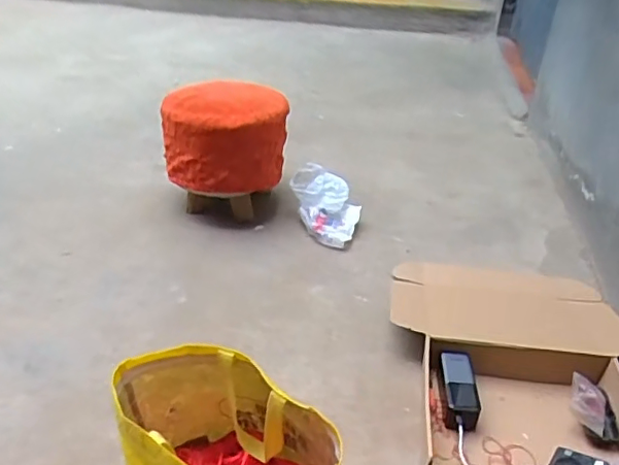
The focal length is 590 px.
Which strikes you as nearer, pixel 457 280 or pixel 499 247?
pixel 457 280

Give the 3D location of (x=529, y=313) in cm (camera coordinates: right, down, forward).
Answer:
(45.3, 16.7, 118.7)

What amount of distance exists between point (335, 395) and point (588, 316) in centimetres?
56.9

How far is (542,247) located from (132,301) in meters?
0.94

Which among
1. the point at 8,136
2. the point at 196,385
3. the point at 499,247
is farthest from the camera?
the point at 8,136

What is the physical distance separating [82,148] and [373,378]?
1.13 meters

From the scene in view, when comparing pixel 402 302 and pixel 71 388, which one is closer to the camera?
pixel 71 388

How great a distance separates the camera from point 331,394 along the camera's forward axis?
3.375 ft

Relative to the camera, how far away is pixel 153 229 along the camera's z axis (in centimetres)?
136.5

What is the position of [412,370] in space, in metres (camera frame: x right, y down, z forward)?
(0.186, 0.249, 1.053)

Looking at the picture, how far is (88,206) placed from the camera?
1.49 m

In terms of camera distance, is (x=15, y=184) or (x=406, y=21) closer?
(x=15, y=184)

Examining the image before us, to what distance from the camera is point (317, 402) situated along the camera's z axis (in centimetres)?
101.2

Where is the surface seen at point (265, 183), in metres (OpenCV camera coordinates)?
(-0.108, -0.121, 1.434)

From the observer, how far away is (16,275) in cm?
127.1

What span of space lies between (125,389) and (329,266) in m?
0.63

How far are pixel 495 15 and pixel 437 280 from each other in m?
1.62

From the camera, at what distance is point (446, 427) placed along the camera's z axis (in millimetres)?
944

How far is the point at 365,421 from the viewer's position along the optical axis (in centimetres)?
97.6

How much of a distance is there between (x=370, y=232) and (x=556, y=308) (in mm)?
451

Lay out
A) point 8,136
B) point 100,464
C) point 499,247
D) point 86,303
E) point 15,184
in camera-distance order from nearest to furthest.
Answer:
point 100,464, point 86,303, point 499,247, point 15,184, point 8,136

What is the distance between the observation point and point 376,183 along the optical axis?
162.8 cm

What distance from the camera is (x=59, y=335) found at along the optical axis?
112.6 cm
